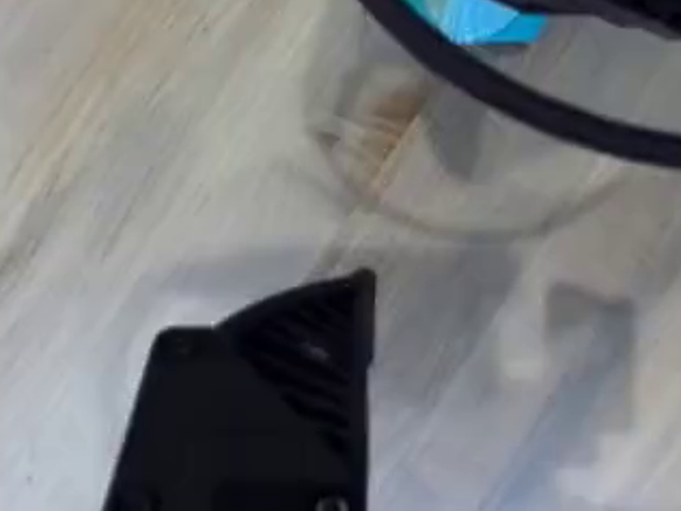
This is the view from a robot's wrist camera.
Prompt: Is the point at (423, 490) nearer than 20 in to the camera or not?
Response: yes

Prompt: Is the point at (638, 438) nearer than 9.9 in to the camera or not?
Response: no

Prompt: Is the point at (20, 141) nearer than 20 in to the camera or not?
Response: yes

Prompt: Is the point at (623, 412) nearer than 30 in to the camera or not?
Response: yes

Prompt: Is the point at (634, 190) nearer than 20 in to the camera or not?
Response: yes

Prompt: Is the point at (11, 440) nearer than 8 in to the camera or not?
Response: no

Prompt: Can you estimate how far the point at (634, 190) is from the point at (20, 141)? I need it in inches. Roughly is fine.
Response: 13

